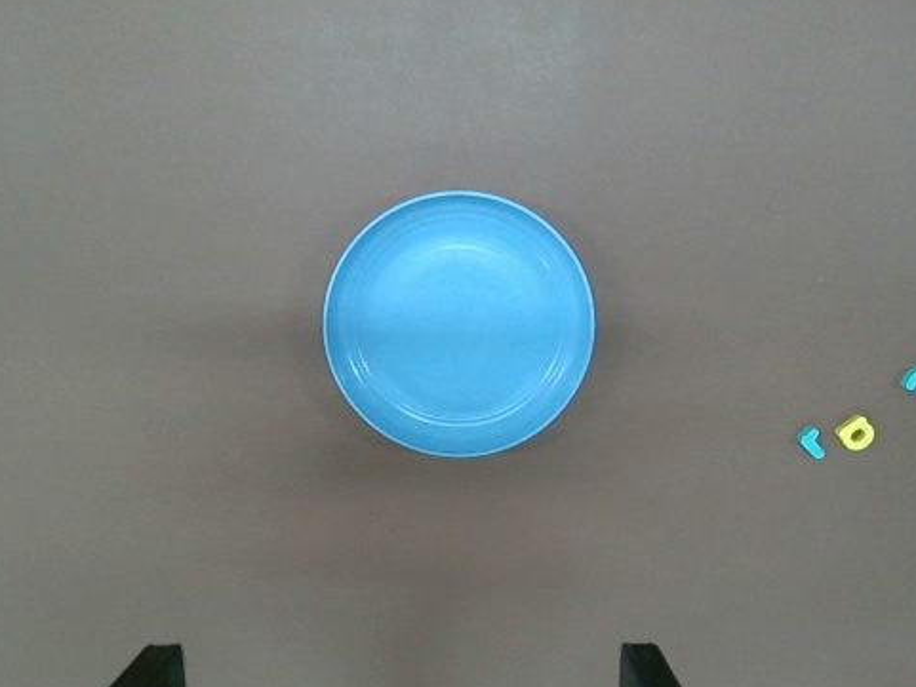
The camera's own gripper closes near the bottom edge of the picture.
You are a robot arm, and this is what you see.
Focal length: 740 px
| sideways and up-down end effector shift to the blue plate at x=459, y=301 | 2 cm right, then 9 cm up |
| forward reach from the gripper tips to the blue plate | 40 cm |
